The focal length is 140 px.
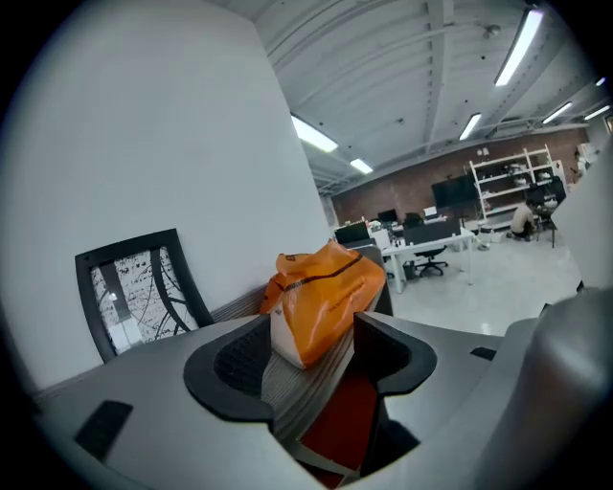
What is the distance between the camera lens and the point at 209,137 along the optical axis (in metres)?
0.165

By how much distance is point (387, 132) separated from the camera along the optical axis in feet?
7.252

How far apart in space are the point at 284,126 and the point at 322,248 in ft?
1.217

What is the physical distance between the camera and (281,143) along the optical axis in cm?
29.3

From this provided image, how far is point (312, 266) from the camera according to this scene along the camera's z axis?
5.12 inches

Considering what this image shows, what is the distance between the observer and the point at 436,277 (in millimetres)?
2029

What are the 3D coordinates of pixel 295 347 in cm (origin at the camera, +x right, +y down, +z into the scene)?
(-1.1, 7.9, 9.7)

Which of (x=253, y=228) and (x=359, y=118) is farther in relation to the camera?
(x=359, y=118)

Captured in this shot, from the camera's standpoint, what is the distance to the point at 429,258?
2269 millimetres

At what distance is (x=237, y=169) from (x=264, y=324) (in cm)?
22.3

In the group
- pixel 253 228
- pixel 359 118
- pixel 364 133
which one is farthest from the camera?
pixel 364 133

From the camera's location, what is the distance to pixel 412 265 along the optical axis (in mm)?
2364

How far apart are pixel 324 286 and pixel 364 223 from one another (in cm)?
232.2

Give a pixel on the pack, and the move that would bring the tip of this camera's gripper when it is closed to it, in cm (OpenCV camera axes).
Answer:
[321, 297], offset (0.2, -0.8, 1.1)

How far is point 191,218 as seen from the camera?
140 mm

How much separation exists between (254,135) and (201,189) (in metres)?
0.168

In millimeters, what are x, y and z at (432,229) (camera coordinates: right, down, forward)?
(1649, -208, 1605)
